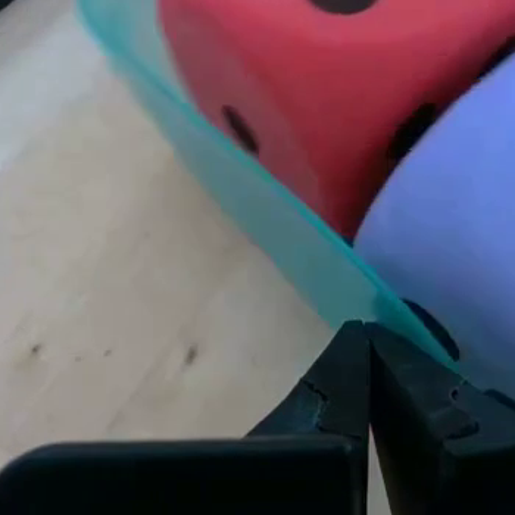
**What is the red die's position relative to the fingertips, in the tool frame? Use a full sentence.**
The TCP reaches the red die after a tool-frame translation of 0.4 in to the left, 2.3 in up and 0.1 in forward.

